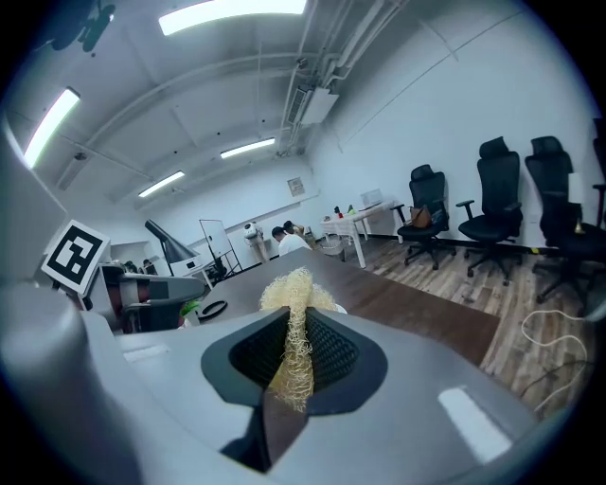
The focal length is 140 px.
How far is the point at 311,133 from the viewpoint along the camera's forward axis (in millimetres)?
3306

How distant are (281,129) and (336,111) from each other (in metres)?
1.190

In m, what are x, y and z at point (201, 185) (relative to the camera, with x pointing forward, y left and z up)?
(3.559, 2.887, 1.563)

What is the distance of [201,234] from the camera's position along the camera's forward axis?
366.9 centimetres

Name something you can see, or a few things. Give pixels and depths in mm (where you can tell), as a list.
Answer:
- scrubber (294,314): 103 mm
- plate (339,307)

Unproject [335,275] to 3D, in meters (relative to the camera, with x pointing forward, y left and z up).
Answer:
(0.502, -0.127, -0.131)

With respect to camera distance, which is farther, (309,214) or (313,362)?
(309,214)

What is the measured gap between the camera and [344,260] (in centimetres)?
215.0

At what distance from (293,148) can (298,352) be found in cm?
461.7

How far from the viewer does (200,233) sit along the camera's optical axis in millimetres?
3662

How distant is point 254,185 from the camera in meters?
3.919

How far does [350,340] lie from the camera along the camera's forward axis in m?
0.069

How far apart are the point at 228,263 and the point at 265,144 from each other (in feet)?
10.571

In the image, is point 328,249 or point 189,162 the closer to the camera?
point 328,249

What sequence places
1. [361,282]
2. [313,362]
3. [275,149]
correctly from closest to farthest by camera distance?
[313,362] → [361,282] → [275,149]

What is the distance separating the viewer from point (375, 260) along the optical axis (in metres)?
1.939

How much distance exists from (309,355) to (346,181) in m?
3.260

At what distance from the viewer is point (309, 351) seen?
9.3 cm
